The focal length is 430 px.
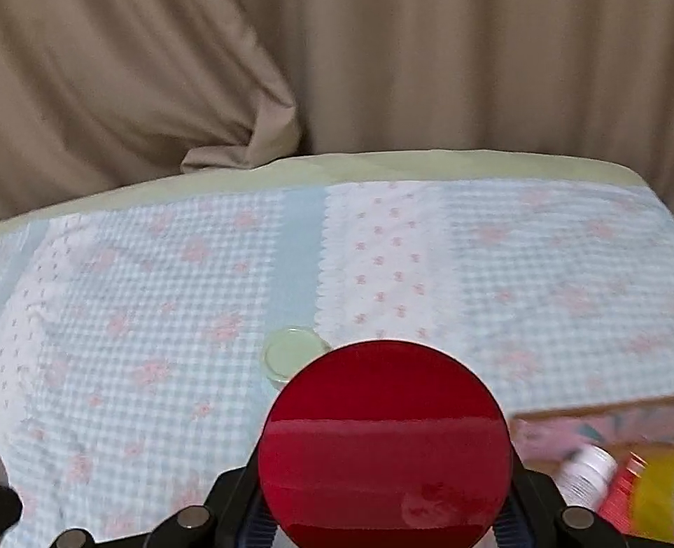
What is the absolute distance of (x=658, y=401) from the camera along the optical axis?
27.9 centimetres

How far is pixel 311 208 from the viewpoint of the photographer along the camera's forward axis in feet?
2.108

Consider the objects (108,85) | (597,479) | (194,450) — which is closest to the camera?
(597,479)

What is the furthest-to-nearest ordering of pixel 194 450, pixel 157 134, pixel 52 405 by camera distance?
pixel 157 134 → pixel 52 405 → pixel 194 450

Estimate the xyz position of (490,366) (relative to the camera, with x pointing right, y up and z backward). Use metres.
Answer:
(0.163, -0.097, -0.429)

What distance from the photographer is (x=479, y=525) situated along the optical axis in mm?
61

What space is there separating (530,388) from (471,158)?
1.445 ft

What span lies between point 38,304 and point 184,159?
412mm

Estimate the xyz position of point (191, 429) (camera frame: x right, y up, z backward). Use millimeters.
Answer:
(-161, -163, -425)

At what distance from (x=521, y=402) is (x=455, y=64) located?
1.849 ft

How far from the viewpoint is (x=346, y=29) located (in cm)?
63.2

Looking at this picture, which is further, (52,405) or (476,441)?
(52,405)

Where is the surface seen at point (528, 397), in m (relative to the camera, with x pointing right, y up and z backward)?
(0.195, -0.124, -0.396)

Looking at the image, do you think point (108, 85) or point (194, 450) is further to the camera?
point (108, 85)

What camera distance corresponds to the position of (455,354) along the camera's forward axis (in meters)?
0.447

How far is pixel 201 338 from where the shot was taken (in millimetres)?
507

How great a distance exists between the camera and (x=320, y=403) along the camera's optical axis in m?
0.076

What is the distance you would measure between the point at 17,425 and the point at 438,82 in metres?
0.855

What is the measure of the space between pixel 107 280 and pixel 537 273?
2.034 feet

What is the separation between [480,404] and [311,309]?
44.7 cm

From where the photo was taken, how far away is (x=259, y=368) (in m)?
0.468

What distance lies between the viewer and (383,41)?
66.4cm

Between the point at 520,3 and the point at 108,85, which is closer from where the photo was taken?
the point at 520,3
